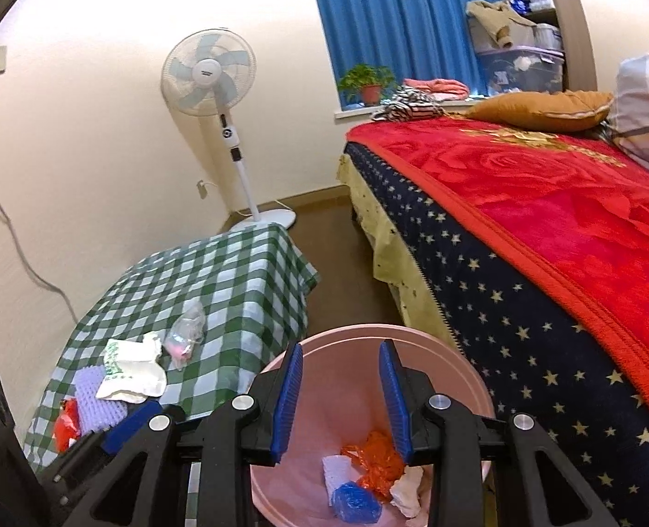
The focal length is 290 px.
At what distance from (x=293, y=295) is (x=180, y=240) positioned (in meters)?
0.73

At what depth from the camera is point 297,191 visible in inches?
64.22

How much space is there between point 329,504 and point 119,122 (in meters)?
1.15

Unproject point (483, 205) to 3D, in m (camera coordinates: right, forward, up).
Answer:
(0.151, 0.238, 0.057)

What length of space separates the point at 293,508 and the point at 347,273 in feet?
2.91

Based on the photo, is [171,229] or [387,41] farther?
[387,41]

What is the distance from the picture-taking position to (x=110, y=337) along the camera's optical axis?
409 mm

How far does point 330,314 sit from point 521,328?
75.0cm

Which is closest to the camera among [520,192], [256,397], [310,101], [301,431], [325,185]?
[256,397]

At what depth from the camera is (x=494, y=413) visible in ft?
0.64

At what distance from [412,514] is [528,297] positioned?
36.1 centimetres

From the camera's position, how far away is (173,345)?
1.087 ft

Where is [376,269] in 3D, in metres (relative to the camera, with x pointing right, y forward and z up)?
(0.103, 0.562, -0.011)

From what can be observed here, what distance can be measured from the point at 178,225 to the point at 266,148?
69.7cm

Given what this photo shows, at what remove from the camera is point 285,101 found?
135.2cm

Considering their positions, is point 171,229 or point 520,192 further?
point 171,229

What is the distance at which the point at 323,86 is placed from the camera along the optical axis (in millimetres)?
1335

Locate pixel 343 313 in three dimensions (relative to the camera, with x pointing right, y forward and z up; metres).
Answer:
(0.059, 0.882, -0.156)

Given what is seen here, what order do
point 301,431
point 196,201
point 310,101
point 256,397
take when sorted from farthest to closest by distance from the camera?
point 310,101, point 196,201, point 301,431, point 256,397

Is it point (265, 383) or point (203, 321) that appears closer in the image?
point (265, 383)

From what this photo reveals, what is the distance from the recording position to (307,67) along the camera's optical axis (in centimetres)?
126.9

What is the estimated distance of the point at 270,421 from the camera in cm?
7.3

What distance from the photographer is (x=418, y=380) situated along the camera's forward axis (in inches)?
3.44
